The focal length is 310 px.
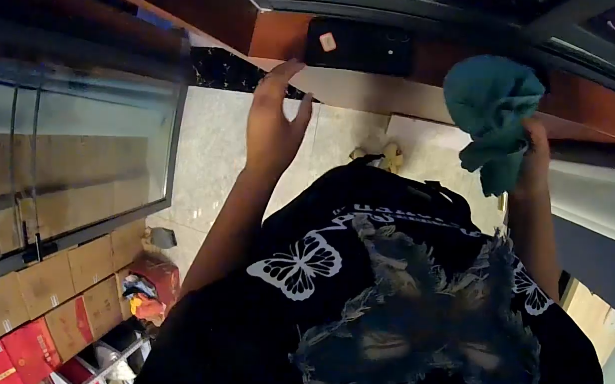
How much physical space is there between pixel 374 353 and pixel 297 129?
0.287m

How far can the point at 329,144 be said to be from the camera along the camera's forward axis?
56.36 inches

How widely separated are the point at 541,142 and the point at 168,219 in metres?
1.786

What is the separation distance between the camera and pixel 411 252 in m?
0.211

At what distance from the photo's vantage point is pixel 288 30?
0.431 metres

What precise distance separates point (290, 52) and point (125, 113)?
1508mm

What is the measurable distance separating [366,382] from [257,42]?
1.548ft

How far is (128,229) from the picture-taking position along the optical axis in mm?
1521

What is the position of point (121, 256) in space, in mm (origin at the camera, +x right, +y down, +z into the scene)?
(-1053, 397, 1484)

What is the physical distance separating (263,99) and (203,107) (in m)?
1.323

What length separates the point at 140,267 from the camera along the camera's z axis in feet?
5.159

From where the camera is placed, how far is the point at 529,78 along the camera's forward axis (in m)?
0.254

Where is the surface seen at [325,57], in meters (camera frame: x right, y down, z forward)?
(0.025, -0.202, 0.431)

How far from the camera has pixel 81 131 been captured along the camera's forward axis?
145.2cm

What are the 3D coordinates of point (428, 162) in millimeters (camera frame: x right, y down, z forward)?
(571, -129, 1363)

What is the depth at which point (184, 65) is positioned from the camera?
4.751 feet

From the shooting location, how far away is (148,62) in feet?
4.517
